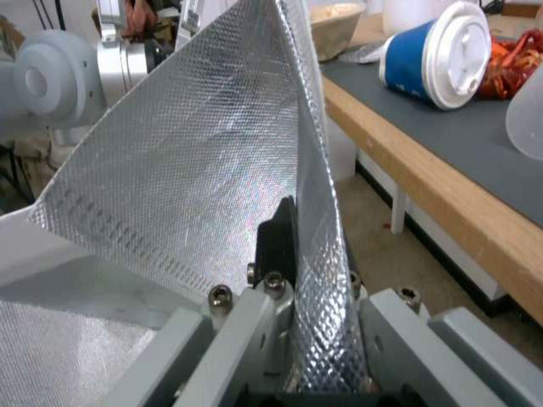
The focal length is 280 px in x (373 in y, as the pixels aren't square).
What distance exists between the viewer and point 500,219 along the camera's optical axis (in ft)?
0.615

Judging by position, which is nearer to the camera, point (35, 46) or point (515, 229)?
point (515, 229)

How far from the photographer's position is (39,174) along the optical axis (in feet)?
5.251

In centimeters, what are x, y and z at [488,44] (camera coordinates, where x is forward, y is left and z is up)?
(30.4, -24.4, 13.4)

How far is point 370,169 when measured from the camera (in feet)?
5.012

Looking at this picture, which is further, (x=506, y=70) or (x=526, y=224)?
(x=506, y=70)

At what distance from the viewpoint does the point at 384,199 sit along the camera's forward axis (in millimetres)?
1446

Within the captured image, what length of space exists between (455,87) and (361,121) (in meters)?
0.103

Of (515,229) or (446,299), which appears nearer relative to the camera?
(515,229)

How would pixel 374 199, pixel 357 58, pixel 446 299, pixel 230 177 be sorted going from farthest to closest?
pixel 374 199
pixel 446 299
pixel 357 58
pixel 230 177

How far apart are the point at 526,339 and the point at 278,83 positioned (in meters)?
1.161

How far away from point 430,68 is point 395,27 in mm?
375

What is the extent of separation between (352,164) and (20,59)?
1533mm

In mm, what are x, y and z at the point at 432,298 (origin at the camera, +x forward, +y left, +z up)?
(1026, -605, -266)

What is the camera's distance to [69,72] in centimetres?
31.4

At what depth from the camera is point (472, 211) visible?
0.648ft

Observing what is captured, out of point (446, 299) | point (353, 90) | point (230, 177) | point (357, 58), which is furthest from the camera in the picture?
point (446, 299)

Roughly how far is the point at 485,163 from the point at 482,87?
13.4 cm

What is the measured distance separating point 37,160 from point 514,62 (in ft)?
6.869

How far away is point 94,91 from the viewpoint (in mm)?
332

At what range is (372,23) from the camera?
0.813 m

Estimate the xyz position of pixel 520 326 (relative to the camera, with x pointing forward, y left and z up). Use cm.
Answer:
(91.4, -83.7, -30.9)

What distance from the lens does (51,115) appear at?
321mm
